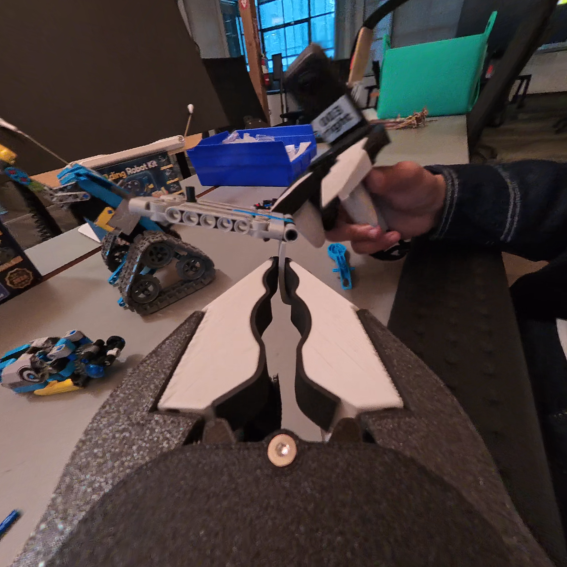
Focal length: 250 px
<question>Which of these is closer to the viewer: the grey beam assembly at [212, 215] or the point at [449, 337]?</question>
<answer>the grey beam assembly at [212, 215]</answer>
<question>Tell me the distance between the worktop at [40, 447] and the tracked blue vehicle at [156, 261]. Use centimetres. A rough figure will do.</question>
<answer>around 19 centimetres</answer>
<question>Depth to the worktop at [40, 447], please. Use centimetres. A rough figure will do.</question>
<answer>around 20 centimetres</answer>
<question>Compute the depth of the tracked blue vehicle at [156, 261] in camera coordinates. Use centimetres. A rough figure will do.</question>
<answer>around 30 centimetres</answer>
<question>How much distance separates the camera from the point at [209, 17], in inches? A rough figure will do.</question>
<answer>around 176 inches</answer>
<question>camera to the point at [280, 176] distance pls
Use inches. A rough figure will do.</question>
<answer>around 24 inches</answer>
